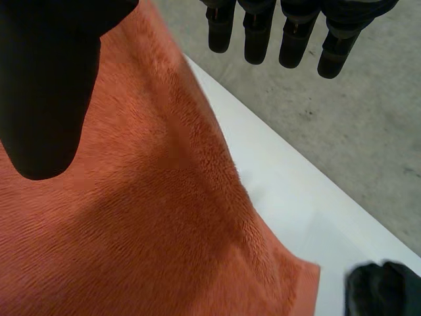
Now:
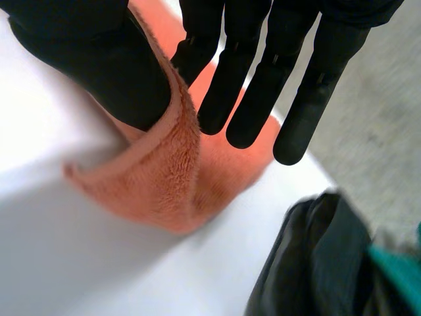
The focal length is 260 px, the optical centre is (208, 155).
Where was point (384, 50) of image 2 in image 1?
[400, 86]
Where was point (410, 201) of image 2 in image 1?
out of view
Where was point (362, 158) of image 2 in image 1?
[403, 191]
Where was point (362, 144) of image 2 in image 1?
[400, 177]
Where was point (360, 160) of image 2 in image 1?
[401, 194]
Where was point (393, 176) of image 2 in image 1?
out of view
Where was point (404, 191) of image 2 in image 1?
out of view
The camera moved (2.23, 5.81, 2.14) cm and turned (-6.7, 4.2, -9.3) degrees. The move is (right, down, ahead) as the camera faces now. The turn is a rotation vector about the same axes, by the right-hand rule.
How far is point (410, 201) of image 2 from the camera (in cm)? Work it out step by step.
Same point in image 1: out of view, so can't triangulate
Depth by eye ≈ 46.1 cm
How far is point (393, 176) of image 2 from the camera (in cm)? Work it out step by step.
Same point in image 1: out of view, so can't triangulate
Depth by eye ≈ 46.5 cm
